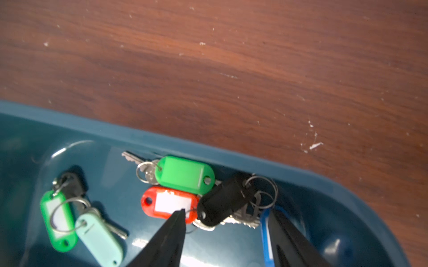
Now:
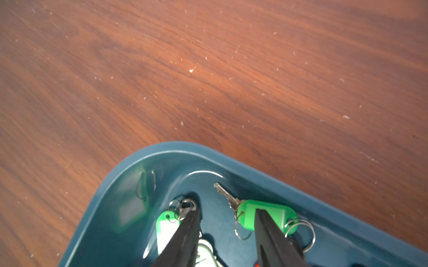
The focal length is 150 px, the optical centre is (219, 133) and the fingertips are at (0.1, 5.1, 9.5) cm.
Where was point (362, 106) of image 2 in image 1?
[214, 28]
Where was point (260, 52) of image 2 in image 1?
[110, 3]
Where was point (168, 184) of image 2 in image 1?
[43, 164]
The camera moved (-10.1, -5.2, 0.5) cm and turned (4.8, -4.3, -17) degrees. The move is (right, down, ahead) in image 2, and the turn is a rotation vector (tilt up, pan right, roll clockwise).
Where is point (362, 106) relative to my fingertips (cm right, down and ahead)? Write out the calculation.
In image 1: (214, 28)
Lens distortion: small
With the camera's turn undone = (214, 28) rotated by (-4.8, 4.3, 17) degrees = (253, 49)
Disparity in x = 253 − 362 = -109 px
Pixels from centre = 253 − 219 = 34 px
Depth = (focal length × move right − pixels from centre × move ahead) / disparity = (150 × (-10.1) − 34 × 0.5) / (-109) = (-1515 − 17) / (-109) = -1532 / (-109) = 14.1 cm
Right of the camera = (x − centre x) × depth / focal length = (362 − 219) × 14.1 / 150 = 13.4 cm
Down from the camera = (y − centre y) × depth / focal length = (106 − 133) × 14.1 / 150 = -2.5 cm
Offset = (right, down, depth) − fingertips = (13.4, -2.5, 14.1) − (0.1, 5.1, 9.5) = (13.3, -7.6, 4.6) cm
Is that point where the fingertips would close? no
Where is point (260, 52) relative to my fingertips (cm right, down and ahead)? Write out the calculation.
In image 1: (110, 3)
Lens distortion: small
With the camera's turn undone = (110, 3) rotated by (-4.8, 4.3, 17) degrees = (169, 7)
Disparity in x = 169 − 260 = -91 px
Pixels from centre = 169 − 219 = -50 px
Depth = (focal length × move right − pixels from centre × move ahead) / disparity = (150 × (-10.1) − (-50) × 0.5) / (-91) = (-1515 − (-25)) / (-91) = -1490 / (-91) = 16.4 cm
Right of the camera ≈ 4.5 cm
Down from the camera ≈ -8.3 cm
Offset = (right, down, depth) − fingertips = (4.5, -8.3, 16.4) − (0.1, 5.1, 9.5) = (4.4, -13.4, 6.9) cm
Is that point where the fingertips would close? no
